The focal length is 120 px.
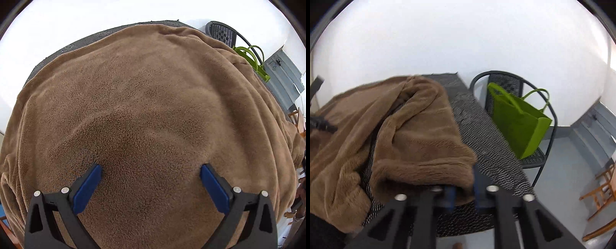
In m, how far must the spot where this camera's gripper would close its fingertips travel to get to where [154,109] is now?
0.061

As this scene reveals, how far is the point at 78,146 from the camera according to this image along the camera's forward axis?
0.121m

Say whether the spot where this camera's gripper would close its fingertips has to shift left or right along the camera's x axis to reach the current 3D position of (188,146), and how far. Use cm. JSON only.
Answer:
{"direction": "right", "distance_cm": 4.3}

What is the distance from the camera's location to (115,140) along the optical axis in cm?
12.7

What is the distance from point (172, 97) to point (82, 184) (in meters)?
0.141

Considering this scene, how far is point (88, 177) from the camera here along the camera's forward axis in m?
0.085

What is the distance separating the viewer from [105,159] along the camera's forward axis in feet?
0.396

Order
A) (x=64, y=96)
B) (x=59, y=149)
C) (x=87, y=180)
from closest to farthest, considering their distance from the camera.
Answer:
(x=87, y=180), (x=59, y=149), (x=64, y=96)

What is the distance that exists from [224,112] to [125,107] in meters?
0.140

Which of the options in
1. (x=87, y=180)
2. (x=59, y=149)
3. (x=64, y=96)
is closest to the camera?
(x=87, y=180)

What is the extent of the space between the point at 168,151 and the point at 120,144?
0.053 metres

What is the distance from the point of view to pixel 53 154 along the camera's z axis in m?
0.113

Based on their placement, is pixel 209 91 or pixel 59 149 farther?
pixel 209 91

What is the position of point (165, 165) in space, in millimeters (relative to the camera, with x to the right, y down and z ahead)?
(16, 37, 121)

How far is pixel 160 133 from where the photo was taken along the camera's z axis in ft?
0.438

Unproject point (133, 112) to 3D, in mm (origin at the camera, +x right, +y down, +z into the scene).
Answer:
(-21, -22, 138)

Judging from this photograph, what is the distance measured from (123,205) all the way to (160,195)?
4.2cm

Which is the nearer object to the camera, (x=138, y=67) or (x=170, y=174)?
(x=170, y=174)

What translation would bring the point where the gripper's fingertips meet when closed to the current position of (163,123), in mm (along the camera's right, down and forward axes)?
(15, -43, 7)

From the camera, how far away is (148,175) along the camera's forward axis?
11.7cm

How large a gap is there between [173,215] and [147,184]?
0.046 meters

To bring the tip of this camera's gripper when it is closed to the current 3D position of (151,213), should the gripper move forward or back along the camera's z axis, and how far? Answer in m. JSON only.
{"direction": "back", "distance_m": 0.028}

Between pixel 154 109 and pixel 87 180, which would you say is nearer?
pixel 87 180

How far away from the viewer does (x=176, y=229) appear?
0.093m

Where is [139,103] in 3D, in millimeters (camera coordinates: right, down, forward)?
(-14, -33, 144)

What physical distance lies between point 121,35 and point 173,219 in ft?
1.168

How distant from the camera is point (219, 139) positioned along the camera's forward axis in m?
0.132
